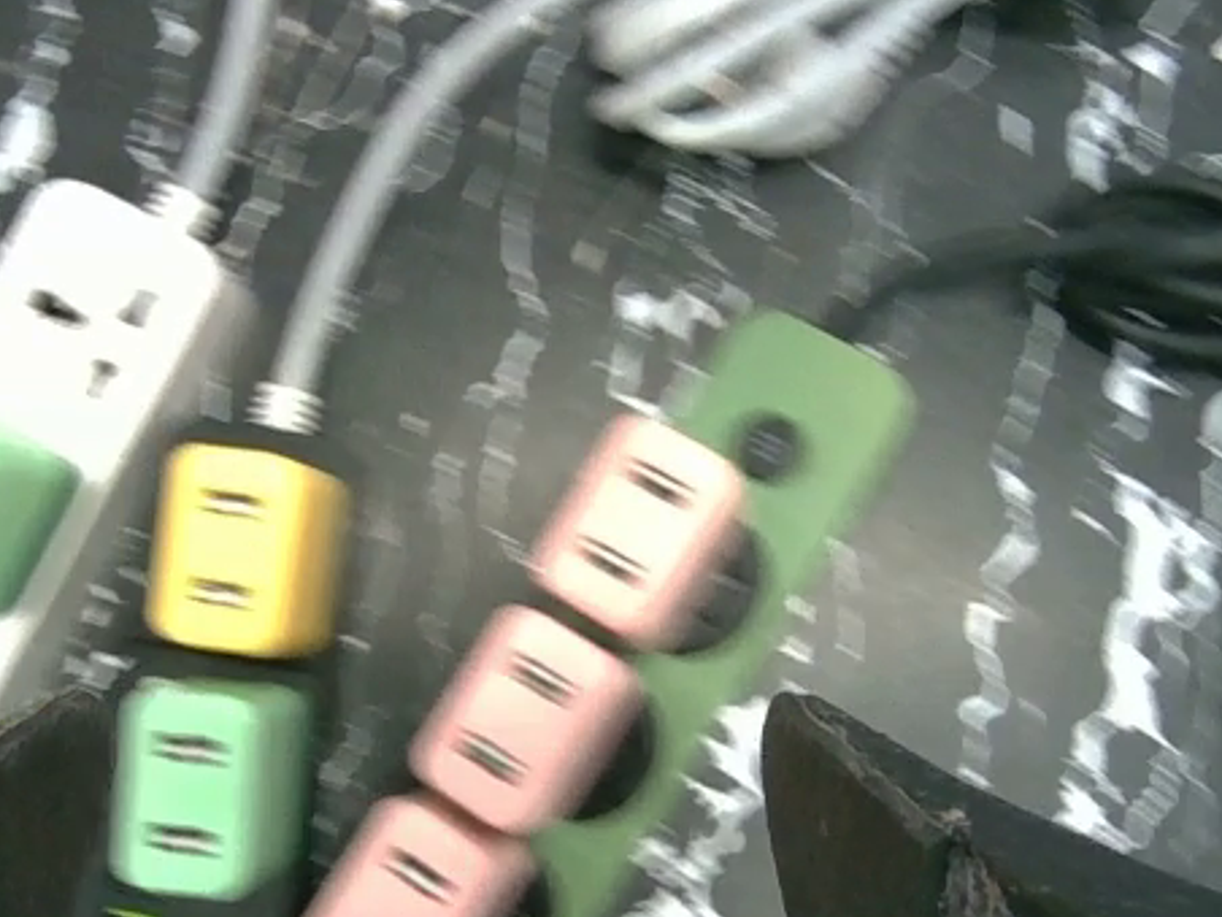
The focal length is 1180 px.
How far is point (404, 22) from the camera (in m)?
0.314
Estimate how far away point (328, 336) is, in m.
0.311
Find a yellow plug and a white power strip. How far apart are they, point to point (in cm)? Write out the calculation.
Yellow plug: at (252, 507), depth ≈ 23.7 cm
White power strip: at (109, 317), depth ≈ 28.4 cm
Gap in the image plane ≈ 6.6 cm
Depth gap = 28.4 - 23.7 = 4.7 cm
Distance = sqrt(gap in the image plane^2 + depth gap^2) = sqrt(6.6^2 + 4.7^2) = 8.1 cm
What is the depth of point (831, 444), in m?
0.269
